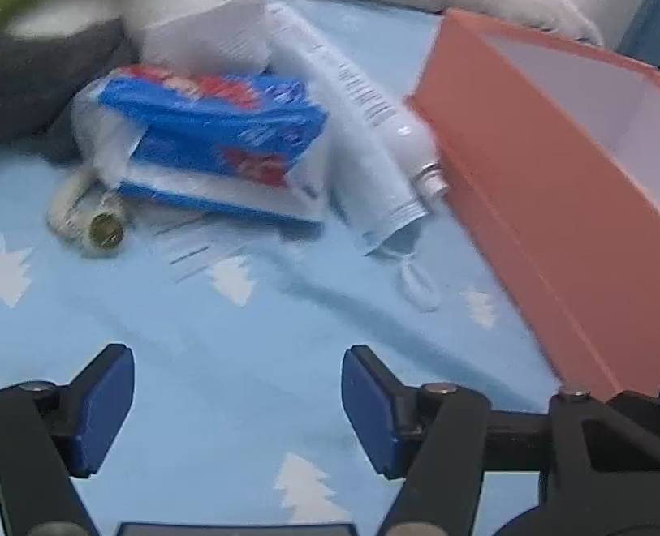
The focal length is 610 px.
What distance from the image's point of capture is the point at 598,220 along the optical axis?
0.342 meters

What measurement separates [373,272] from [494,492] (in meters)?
0.160

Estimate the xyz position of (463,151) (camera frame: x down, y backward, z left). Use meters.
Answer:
(-0.088, -0.456, -0.104)

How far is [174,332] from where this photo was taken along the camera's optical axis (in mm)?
296

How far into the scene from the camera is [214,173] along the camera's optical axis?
357 millimetres

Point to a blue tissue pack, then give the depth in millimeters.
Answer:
(217,139), 335 millimeters

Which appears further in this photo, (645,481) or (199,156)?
(199,156)

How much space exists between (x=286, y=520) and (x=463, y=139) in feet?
1.045

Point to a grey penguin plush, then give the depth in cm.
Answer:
[14,66], 30.1 cm

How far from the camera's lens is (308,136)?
352mm

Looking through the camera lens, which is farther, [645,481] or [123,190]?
[123,190]

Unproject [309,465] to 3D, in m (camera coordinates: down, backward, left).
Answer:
(0.090, -0.268, 0.007)

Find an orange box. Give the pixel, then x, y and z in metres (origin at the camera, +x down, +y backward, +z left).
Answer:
(598, 203), at (-0.035, -0.341, -0.163)

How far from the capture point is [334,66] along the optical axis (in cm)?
46.1

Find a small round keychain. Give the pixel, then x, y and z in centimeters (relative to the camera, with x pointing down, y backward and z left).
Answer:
(99, 228), at (-2.0, -31.0, 12.3)

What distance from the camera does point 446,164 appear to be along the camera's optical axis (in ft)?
1.529

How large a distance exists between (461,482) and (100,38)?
36.6cm

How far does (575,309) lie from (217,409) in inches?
8.86

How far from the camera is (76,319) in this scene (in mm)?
281

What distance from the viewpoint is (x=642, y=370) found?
0.312 meters

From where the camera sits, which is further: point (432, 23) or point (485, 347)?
point (432, 23)
